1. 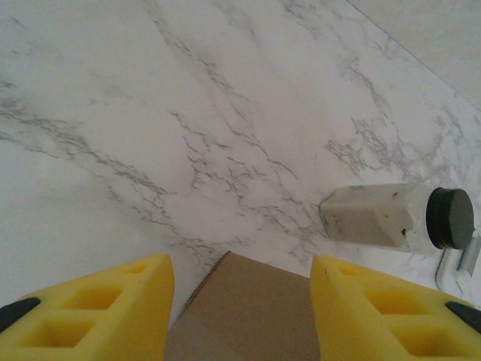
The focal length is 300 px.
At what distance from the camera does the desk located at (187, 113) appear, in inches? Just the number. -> 8.1
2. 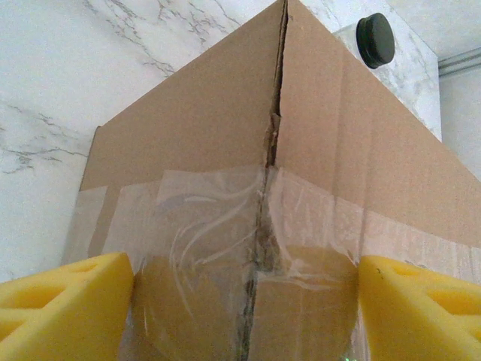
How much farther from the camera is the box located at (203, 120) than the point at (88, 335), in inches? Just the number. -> 1.0
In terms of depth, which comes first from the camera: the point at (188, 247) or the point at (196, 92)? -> point at (188, 247)
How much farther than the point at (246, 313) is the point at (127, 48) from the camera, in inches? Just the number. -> 5.8
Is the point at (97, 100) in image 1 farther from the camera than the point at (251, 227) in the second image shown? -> Yes
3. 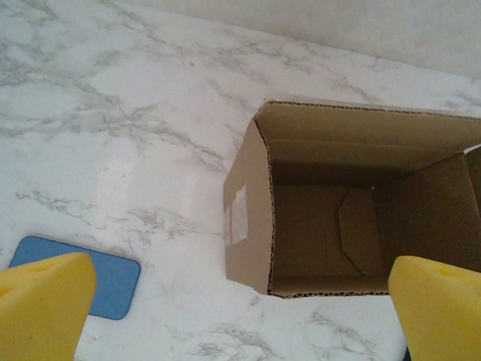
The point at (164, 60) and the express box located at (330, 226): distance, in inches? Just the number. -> 14.0
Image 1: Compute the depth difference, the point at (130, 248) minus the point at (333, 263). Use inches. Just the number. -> 3.8
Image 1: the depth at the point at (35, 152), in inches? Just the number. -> 6.1
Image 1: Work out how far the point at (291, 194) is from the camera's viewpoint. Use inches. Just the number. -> 10.1
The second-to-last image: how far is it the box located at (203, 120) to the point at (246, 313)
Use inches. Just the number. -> 2.4
